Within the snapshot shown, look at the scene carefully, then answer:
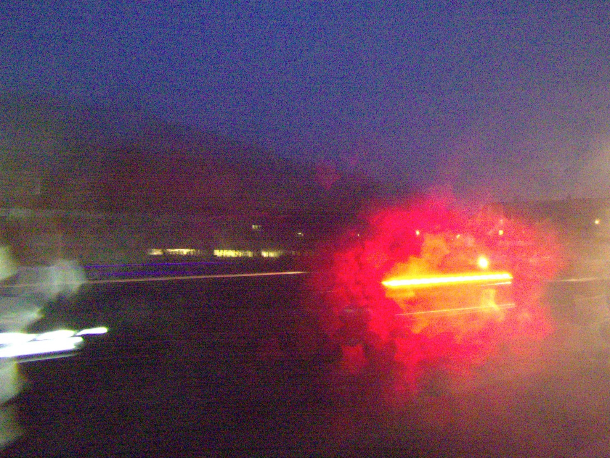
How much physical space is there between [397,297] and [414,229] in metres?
0.80

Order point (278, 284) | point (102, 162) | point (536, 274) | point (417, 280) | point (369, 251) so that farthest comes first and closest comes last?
point (102, 162) > point (536, 274) > point (369, 251) > point (417, 280) > point (278, 284)

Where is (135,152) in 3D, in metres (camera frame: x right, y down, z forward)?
(-9.74, -4.24, 21.84)

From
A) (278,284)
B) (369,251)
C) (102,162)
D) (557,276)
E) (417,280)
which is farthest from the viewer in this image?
(102,162)

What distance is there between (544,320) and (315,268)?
139 inches

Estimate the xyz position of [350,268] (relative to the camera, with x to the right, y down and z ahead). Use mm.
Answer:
(332, 271, 2682)

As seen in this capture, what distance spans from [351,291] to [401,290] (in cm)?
60

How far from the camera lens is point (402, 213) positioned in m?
3.48

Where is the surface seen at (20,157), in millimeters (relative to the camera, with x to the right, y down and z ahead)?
(-22452, -5461, 30243)

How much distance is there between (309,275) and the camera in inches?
103

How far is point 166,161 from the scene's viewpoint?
2305cm

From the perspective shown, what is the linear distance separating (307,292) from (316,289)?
66 mm

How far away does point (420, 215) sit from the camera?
12.0ft

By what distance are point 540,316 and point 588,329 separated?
198 centimetres

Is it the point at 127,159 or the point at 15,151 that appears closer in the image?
the point at 127,159

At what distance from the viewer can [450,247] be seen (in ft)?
12.0

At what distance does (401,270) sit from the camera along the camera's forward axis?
3.14 metres

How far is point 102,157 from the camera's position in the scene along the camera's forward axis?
70.9 feet

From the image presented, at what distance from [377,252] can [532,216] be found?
47.8 m

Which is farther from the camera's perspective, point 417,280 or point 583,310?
point 583,310

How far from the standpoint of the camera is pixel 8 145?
28.8 m

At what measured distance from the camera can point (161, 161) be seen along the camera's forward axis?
76.2ft

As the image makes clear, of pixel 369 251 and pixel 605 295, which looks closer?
pixel 369 251
